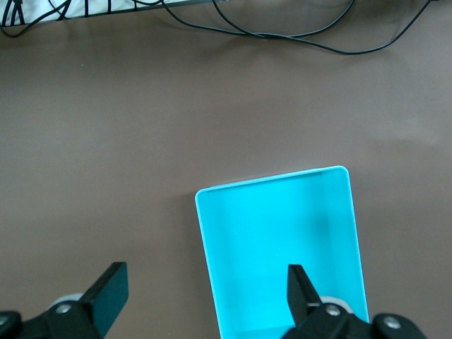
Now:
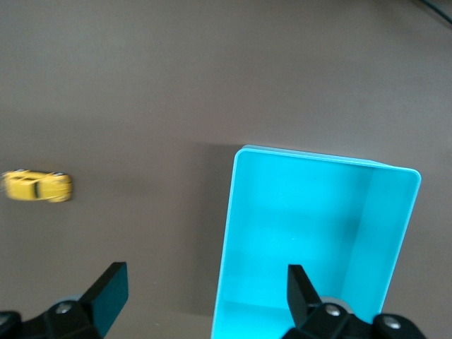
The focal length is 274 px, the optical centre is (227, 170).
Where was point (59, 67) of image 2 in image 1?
[47, 168]
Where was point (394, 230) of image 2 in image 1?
[347, 219]
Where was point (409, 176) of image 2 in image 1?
[340, 171]
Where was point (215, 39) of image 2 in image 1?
[161, 112]
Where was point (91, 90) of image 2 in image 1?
[76, 179]
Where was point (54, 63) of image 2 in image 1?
[42, 166]
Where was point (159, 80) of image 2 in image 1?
[127, 156]
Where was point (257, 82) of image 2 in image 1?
[203, 134]
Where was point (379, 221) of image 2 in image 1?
[337, 215]
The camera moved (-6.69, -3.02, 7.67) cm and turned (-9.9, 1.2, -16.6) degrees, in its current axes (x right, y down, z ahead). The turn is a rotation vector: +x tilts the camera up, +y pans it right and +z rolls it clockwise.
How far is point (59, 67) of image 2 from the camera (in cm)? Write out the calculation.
Same point in image 1: (47, 168)
Lens distortion: small
Without the rotation = (47, 168) rotated by (9.9, -1.2, 16.6) degrees = (48, 65)
Parallax in x = 48 - 59 = -11 px
Pixels from centre = 48 - 227 = -179 px
Depth = (focal length * move right - pixels from centre * move ahead) / parallax = (274 * (-6.69) - (-179) * 7.67) / (-11) = (-1833.06 - (-1372.93)) / (-11) = -460.13 / (-11) = 41.8 cm
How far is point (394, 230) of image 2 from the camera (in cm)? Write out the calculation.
Same point in image 1: (347, 219)
Lens distortion: small
Without the rotation = (347, 219) rotated by (9.9, -1.2, 16.6) degrees = (326, 202)
Parallax in x = 326 - 394 = -68 px
Pixels from centre = 326 - 227 = 99 px
Depth = (focal length * move right - pixels from centre * move ahead) / parallax = (274 * (-6.69) - 99 * 7.67) / (-68) = (-1833.06 - 759.33) / (-68) = -2592.39 / (-68) = 38.1 cm
